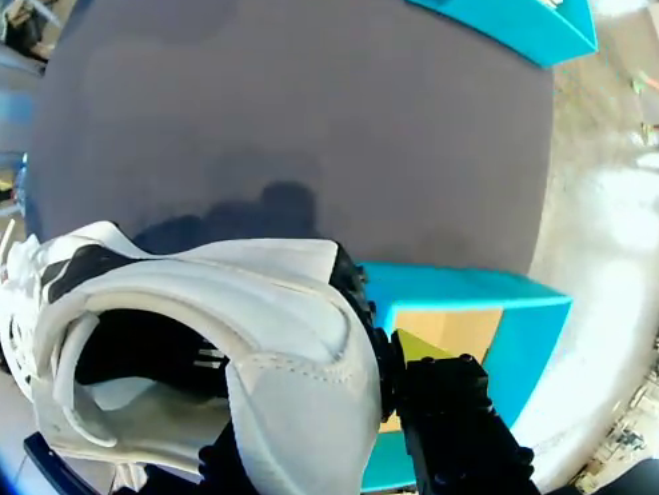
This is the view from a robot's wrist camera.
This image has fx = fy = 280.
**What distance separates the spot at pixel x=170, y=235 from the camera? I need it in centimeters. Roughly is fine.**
34 cm

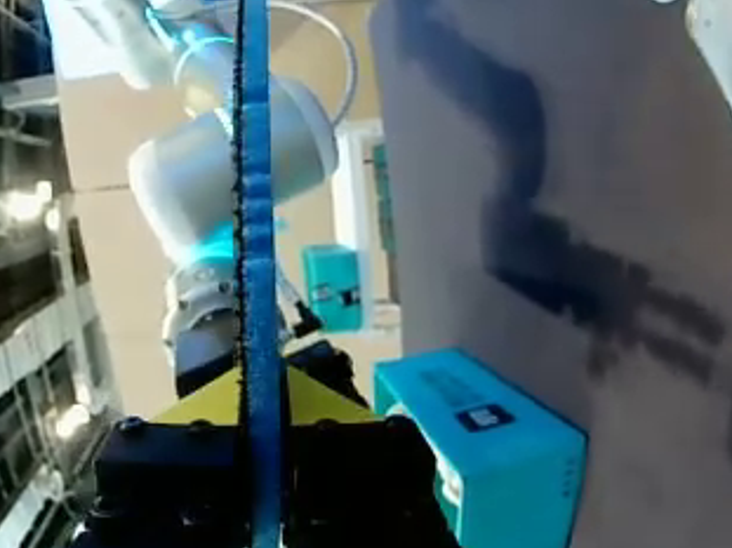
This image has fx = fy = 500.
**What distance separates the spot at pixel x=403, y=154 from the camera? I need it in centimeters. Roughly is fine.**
93 cm

